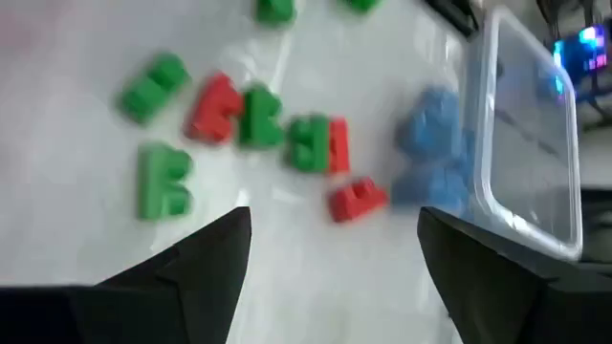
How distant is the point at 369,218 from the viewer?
391mm

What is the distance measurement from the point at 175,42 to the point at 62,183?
16.6 cm

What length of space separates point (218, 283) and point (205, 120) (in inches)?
8.86

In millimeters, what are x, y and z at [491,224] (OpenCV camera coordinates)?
(177, 48, 289)

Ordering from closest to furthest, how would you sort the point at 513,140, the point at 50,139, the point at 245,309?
the point at 50,139
the point at 245,309
the point at 513,140

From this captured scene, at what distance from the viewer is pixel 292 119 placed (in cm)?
36.0

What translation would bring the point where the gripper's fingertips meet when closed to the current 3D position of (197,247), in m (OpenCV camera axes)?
(-0.036, -0.001, -0.036)

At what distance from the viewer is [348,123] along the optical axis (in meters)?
0.402

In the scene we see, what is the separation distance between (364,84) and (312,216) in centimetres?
20.3

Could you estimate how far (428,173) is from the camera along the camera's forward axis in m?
0.369

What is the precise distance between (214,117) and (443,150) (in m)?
0.278

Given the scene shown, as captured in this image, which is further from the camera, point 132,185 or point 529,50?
point 529,50

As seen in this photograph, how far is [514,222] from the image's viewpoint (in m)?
0.287

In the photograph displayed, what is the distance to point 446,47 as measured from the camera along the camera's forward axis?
54.0 centimetres

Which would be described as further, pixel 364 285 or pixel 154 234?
pixel 364 285

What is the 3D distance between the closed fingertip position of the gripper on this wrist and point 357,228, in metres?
0.279

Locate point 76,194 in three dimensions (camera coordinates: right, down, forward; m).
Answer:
(-0.182, 0.017, 0.246)

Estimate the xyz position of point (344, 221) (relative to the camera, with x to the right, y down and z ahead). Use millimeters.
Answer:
(48, 55, 357)

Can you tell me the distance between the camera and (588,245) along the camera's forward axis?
2555 mm

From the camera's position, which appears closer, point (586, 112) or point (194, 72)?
point (194, 72)

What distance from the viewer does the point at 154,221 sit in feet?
0.806

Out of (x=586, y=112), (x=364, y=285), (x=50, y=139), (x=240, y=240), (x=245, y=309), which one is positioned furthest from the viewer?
(x=586, y=112)

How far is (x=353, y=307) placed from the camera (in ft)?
1.167

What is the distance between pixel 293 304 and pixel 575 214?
0.343m

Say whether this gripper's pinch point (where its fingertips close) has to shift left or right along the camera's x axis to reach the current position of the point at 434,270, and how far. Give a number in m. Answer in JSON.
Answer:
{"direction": "right", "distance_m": 0.030}

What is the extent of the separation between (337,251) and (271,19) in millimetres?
280

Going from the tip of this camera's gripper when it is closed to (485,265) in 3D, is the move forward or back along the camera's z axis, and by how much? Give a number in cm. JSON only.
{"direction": "back", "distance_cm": 3.7}
